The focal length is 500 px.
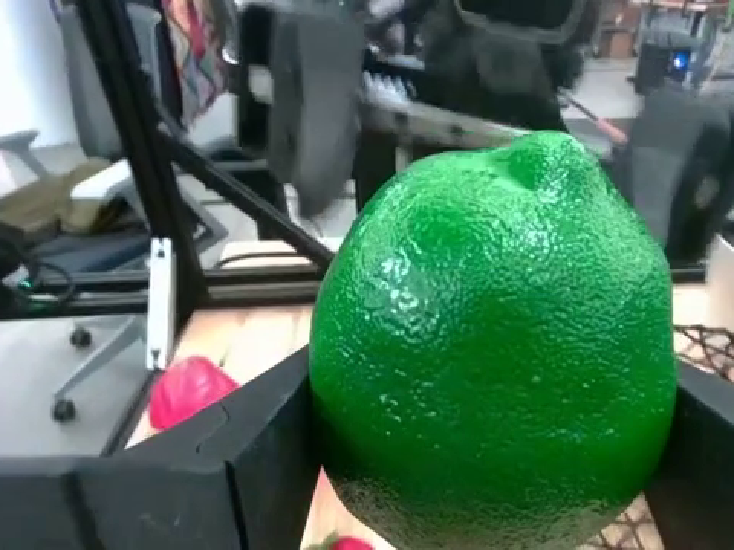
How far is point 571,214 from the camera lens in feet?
0.242

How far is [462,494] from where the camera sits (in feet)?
0.239

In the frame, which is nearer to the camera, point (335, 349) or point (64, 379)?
point (335, 349)

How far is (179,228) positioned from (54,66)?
12.635ft

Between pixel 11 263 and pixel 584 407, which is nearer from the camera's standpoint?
pixel 584 407

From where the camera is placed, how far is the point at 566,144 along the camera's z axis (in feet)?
0.263

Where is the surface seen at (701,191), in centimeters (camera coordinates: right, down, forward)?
(11.7, -2.9, 16.2)

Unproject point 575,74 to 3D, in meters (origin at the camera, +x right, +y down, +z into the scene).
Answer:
(0.078, -0.076, 0.179)

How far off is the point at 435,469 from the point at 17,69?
4425 millimetres

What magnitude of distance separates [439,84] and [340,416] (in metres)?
0.140

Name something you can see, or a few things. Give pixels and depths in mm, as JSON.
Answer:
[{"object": "green fruit", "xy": [493, 336], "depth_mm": 70}]

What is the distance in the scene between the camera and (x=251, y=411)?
0.074 meters

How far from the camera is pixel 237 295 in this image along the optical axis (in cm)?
67.6

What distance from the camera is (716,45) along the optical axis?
3914mm

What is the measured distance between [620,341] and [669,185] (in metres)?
0.103

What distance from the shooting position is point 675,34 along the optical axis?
420.8cm

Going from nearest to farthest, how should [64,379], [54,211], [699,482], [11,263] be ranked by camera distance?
[699,482]
[11,263]
[54,211]
[64,379]

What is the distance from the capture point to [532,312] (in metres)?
0.069
